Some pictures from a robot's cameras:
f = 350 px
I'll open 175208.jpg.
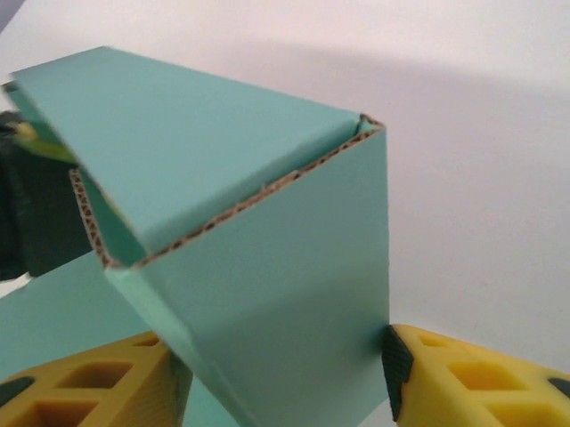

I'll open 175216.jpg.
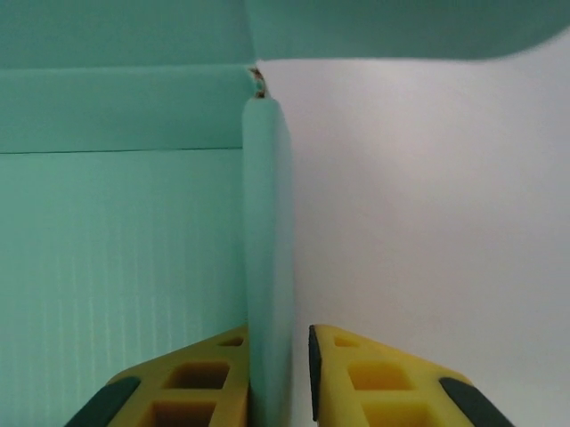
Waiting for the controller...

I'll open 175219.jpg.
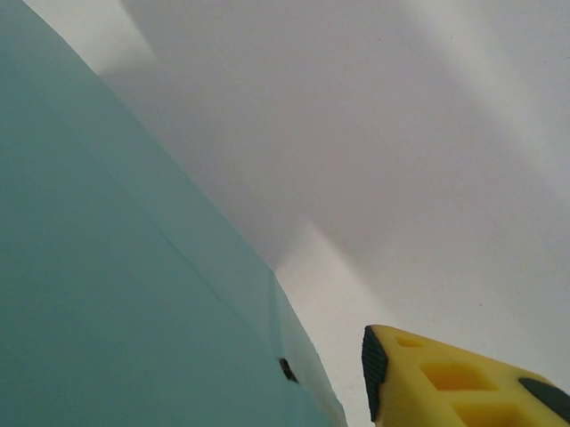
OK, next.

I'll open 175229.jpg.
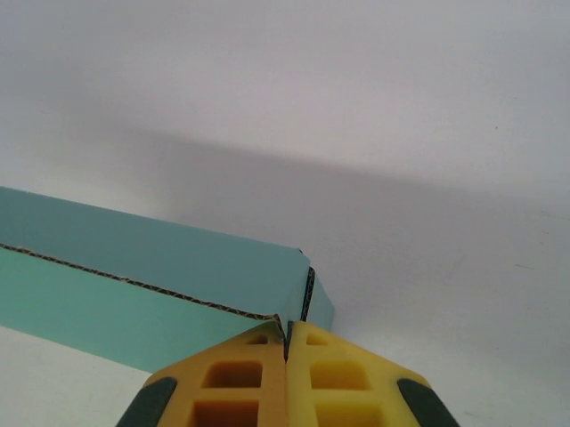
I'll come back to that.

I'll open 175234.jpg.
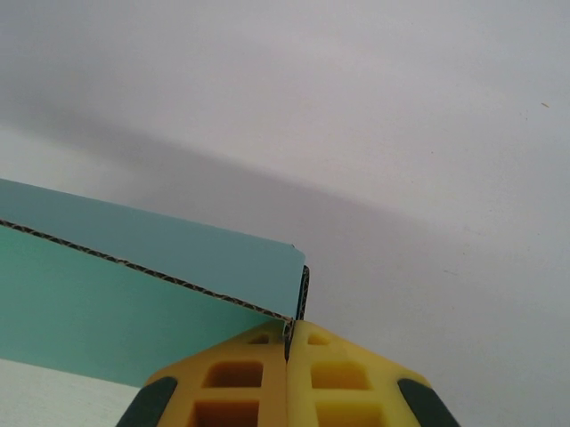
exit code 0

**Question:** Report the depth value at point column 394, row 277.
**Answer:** About 0.211 m from the camera.

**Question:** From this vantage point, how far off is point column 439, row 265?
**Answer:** Point column 439, row 265 sits about 0.215 m away.

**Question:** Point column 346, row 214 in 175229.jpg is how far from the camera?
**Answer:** That's 0.220 m.

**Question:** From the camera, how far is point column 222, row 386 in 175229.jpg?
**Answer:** The depth is 0.074 m.

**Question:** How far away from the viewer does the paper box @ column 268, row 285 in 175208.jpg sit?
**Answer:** Somewhere near 0.060 m.

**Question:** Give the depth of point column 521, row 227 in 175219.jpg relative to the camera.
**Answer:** About 0.200 m.

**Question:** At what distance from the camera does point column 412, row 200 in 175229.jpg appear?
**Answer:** Maybe 0.212 m.

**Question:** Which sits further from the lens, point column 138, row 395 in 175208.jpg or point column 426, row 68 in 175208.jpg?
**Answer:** Point column 426, row 68 in 175208.jpg sits farther back.

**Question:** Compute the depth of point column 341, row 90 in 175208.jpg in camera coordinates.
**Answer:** Roughly 0.232 m from the viewpoint.

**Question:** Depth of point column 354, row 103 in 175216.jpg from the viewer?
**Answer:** Roughly 0.101 m from the viewpoint.

